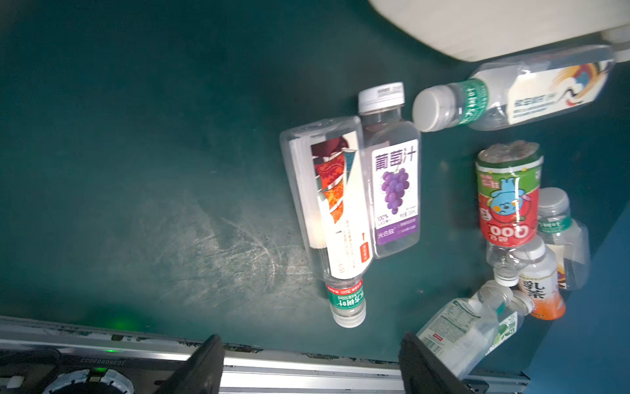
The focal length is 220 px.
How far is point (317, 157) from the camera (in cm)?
15.7
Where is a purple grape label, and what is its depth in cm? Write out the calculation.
Pixel: (394, 160)
Edge pixels: (394, 145), (396, 239)
Apparent span = √((396 - 394)² + (239 - 145)²) = 94 px
Real span ≈ 9.2 cm
Distance from the camera = focal length × real span / apparent span = 220 × 9.2 / 94 = 21.5 cm
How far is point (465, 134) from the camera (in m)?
0.285
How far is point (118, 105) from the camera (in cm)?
16.4
